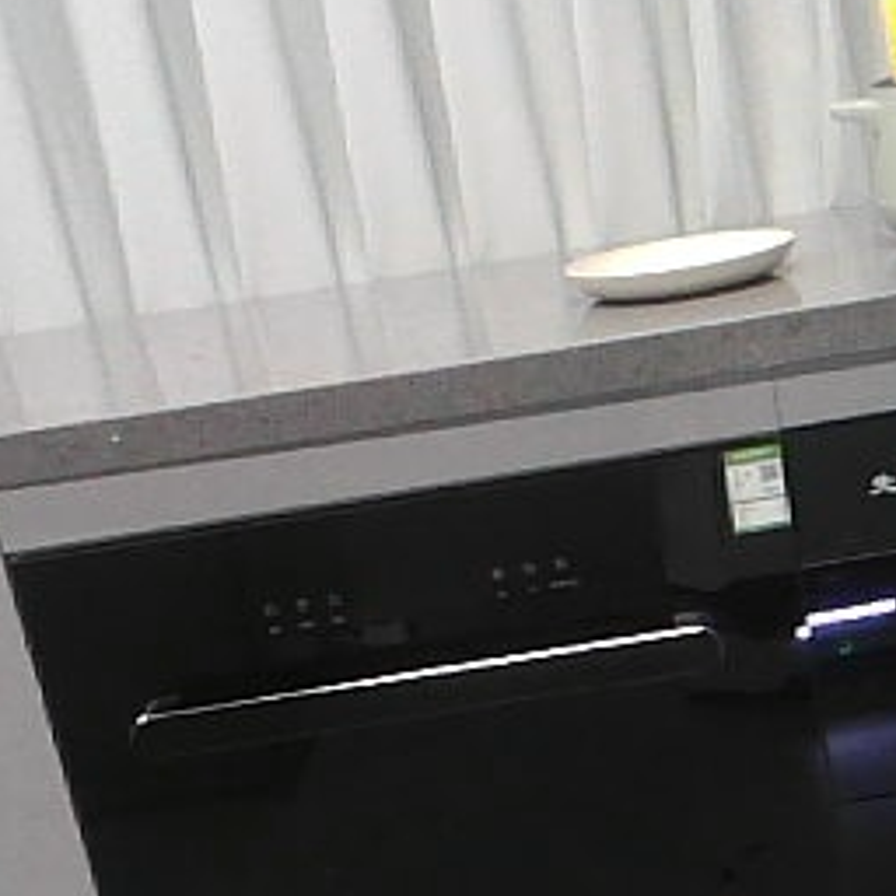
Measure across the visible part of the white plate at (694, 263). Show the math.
Actual span: about 17.7 cm
Endpoints: (574, 282), (788, 249)
Span in pixels = sqrt((788 - 574)^2 + (282 - 249)^2) = 217 px
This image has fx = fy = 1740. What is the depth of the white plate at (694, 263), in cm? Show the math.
Distance from the camera = focal length * actual span / span in pixels = 1740 * 17.7 / 217 = 141.9 cm
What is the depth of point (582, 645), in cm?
133.5
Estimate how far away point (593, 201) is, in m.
1.873
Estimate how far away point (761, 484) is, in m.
1.323
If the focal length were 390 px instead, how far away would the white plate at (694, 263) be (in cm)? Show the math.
Distance from the camera = focal length * actual span / span in pixels = 390 * 17.7 / 217 = 31.8 cm
